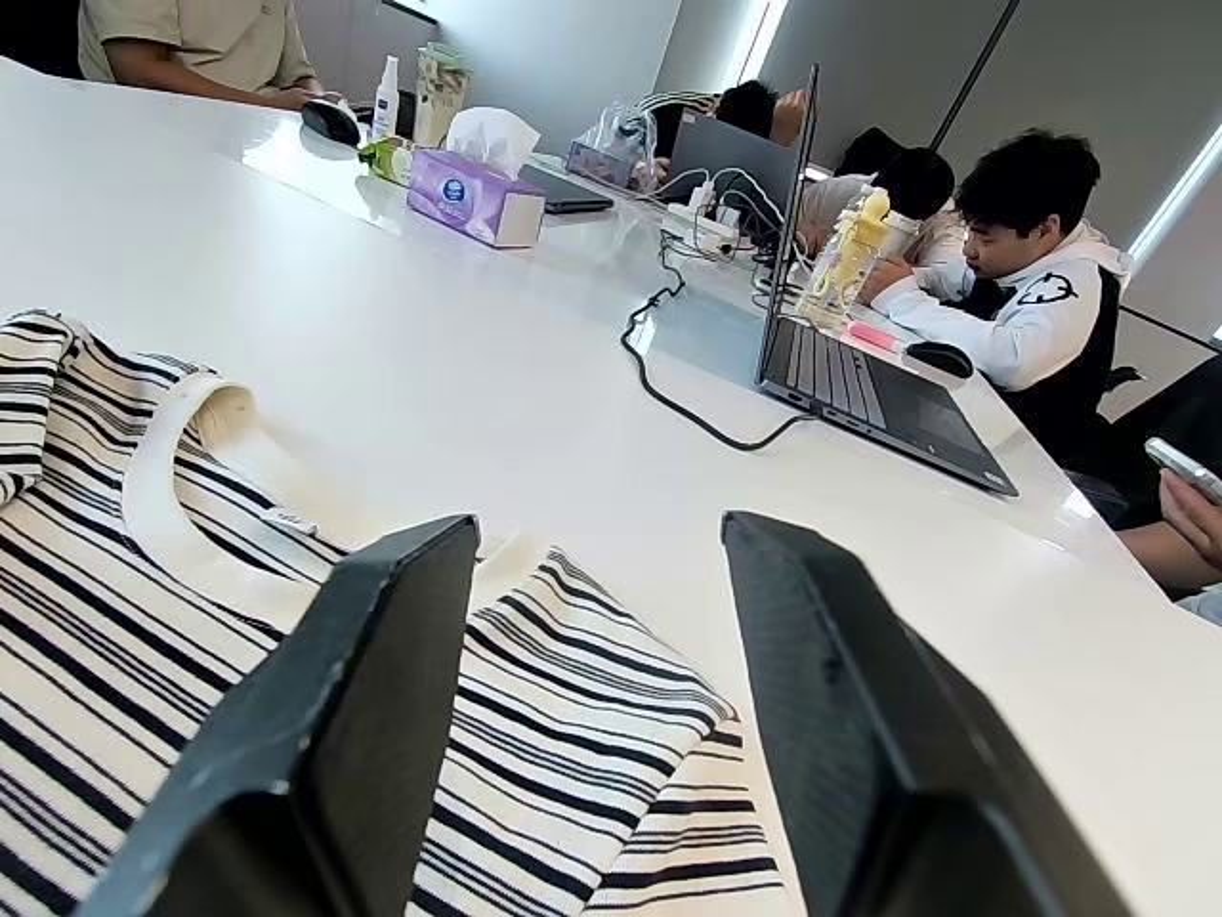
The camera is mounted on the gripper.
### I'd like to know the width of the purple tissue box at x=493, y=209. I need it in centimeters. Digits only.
6.9

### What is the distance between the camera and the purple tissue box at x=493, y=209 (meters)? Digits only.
0.617

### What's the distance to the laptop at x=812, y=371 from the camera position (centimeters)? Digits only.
61.1

